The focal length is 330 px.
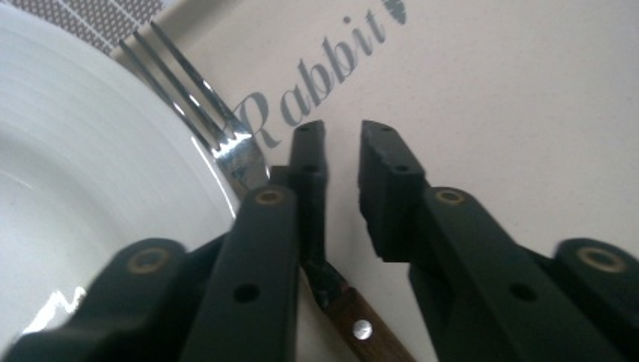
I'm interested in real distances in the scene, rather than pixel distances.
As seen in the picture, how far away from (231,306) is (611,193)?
156mm

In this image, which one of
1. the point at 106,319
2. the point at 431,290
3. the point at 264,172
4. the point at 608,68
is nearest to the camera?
the point at 106,319

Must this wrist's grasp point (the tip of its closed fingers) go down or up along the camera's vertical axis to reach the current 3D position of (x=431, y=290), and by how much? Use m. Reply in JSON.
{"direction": "down", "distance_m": 0.030}

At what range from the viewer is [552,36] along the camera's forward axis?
0.449ft

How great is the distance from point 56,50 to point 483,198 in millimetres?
144

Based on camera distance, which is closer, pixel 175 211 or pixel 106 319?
pixel 106 319

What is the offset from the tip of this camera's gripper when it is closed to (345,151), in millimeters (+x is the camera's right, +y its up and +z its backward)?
(5, 6, -15)

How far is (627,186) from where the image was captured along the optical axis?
13.3 cm

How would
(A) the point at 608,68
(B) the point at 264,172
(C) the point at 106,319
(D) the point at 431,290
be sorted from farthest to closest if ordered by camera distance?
(A) the point at 608,68 > (B) the point at 264,172 > (D) the point at 431,290 > (C) the point at 106,319

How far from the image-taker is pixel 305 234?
0.087m

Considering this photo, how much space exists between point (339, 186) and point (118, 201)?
0.070m

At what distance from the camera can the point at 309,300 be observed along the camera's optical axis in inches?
4.34

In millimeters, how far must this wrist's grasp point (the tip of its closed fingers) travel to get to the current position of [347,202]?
19

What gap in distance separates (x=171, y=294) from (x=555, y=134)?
5.84 inches

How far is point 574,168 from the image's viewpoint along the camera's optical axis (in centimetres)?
13.1

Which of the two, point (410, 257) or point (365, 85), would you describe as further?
point (365, 85)

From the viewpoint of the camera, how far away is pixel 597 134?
134 mm

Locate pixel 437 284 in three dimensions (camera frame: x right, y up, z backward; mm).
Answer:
(26, -23, -72)

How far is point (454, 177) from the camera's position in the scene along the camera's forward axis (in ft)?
0.413

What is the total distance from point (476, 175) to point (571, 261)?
0.068m

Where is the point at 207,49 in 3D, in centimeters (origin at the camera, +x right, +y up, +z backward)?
(-4.2, 4.9, -12.1)

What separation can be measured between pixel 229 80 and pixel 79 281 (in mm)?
82

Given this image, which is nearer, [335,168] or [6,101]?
[6,101]

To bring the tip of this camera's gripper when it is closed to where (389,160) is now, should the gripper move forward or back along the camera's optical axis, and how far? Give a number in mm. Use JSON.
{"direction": "back", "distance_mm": 23}

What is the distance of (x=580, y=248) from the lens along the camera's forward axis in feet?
0.213

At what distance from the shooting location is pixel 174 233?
3.34 inches

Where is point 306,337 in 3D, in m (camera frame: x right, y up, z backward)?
(-0.004, -0.052, -0.110)
